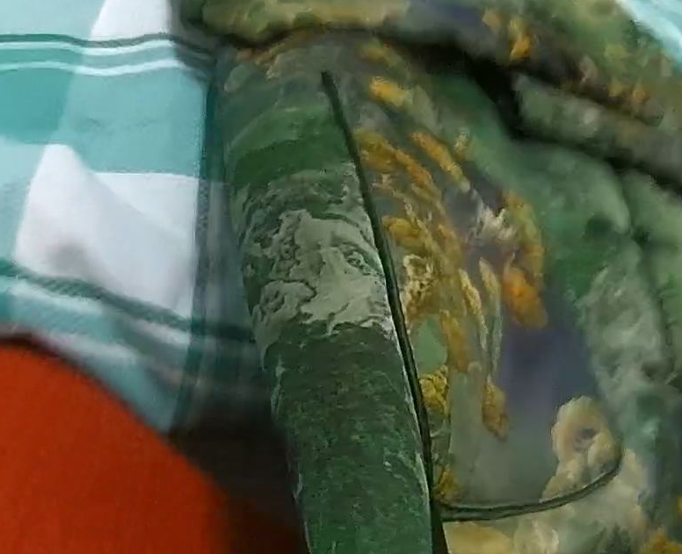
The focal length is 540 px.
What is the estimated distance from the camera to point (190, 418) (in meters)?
0.19

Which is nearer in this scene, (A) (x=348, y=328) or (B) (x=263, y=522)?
(A) (x=348, y=328)

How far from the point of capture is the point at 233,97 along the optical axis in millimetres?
192

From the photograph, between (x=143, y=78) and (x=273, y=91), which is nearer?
(x=273, y=91)

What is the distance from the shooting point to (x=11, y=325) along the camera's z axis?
16.9 centimetres

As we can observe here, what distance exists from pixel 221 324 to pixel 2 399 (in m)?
0.09

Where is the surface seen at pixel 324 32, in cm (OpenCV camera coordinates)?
(-0.9, -10.9, 22.4)

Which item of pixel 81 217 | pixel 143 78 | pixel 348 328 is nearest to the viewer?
pixel 348 328

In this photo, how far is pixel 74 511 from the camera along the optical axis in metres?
0.16

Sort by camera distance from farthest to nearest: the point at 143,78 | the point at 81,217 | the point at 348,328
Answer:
the point at 143,78, the point at 81,217, the point at 348,328

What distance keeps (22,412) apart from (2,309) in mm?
37

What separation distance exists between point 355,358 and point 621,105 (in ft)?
0.96

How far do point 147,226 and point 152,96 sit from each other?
0.09 m

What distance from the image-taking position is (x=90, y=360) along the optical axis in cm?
17.4

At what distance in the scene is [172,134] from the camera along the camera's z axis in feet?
0.81

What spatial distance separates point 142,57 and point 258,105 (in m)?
0.13

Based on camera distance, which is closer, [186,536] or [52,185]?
[186,536]

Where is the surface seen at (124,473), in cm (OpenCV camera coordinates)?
(-7.8, 6.6, 17.3)

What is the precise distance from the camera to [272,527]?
0.609ft

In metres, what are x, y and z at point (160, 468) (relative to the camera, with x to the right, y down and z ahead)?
(-0.066, 0.066, 0.179)

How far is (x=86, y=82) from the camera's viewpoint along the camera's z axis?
243 millimetres

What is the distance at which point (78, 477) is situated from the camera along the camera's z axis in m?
0.17

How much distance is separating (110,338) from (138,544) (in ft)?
0.24
